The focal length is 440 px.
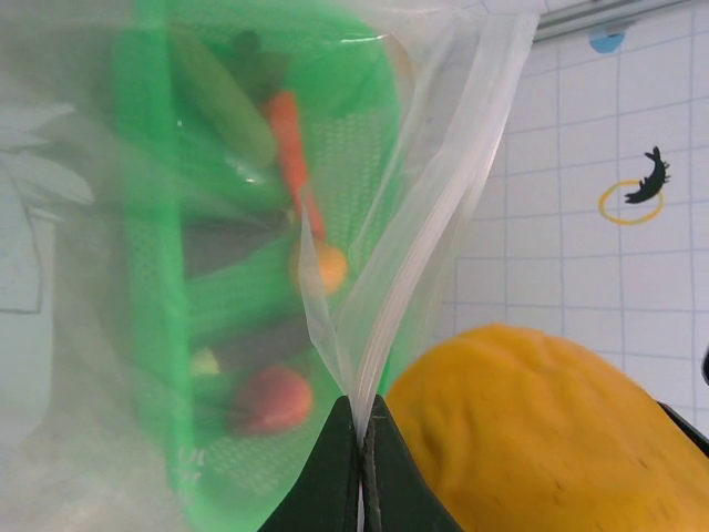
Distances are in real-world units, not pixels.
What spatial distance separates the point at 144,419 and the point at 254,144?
0.757 ft

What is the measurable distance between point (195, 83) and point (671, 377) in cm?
69.2

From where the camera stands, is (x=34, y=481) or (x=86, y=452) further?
(x=86, y=452)

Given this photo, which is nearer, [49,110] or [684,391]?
[49,110]

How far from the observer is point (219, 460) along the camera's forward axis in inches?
12.26

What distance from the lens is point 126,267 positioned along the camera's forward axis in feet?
0.944

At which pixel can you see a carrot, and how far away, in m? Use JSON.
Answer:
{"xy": [290, 144], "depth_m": 0.388}

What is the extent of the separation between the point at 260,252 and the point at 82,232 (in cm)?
14.3

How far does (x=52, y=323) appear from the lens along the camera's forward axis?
0.259 m

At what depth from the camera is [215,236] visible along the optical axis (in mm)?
346

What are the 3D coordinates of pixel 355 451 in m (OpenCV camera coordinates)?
(0.000, 0.031, 0.072)

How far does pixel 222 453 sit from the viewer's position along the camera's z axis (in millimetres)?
315

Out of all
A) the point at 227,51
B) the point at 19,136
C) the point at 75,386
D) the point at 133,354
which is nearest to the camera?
the point at 19,136

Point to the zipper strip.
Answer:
(443, 211)

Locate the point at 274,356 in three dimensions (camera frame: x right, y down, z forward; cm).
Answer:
(-6.9, 7.7, 37.9)

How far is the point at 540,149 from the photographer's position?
0.706 meters

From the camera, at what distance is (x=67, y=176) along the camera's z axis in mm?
261

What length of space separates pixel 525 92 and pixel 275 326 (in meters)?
0.599

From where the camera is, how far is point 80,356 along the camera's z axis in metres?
0.272
